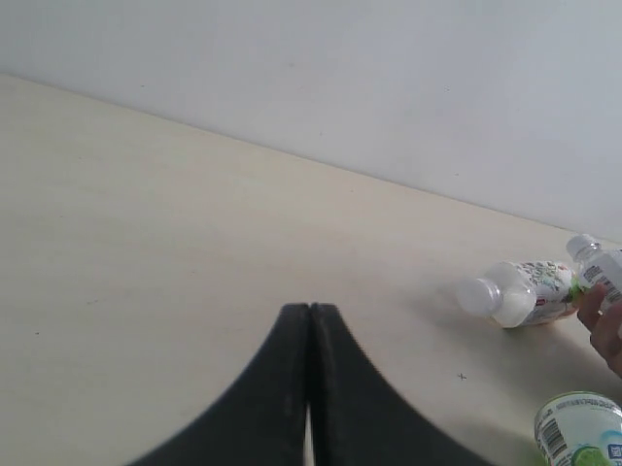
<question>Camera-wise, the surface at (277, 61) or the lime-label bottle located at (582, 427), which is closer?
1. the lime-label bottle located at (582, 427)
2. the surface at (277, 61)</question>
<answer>1</answer>
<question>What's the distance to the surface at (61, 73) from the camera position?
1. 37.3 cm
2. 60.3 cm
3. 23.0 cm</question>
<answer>2</answer>
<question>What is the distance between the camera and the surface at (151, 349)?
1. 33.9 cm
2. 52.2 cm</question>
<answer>1</answer>
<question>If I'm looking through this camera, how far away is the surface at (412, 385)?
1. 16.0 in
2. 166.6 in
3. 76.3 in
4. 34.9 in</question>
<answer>1</answer>
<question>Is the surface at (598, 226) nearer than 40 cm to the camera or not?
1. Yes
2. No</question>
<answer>2</answer>
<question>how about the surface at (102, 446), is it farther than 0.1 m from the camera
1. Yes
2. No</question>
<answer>1</answer>
